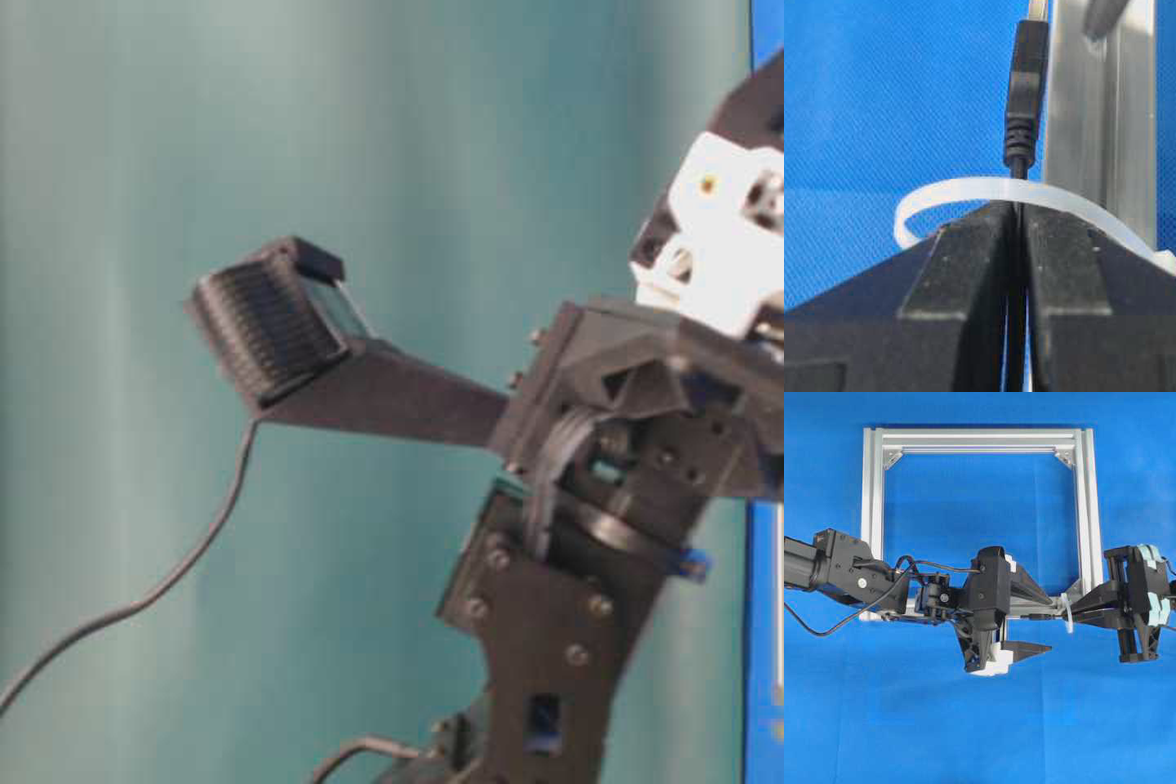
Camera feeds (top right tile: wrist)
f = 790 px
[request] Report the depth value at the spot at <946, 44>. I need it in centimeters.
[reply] 25.8 centimeters.
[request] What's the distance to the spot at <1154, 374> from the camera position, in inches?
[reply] 2.9 inches.
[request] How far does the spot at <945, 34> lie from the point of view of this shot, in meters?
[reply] 0.260 meters.
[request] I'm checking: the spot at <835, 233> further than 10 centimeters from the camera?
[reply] Yep.
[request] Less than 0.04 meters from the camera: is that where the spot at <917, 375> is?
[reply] Nope.
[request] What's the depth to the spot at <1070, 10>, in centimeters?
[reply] 22.7 centimeters.
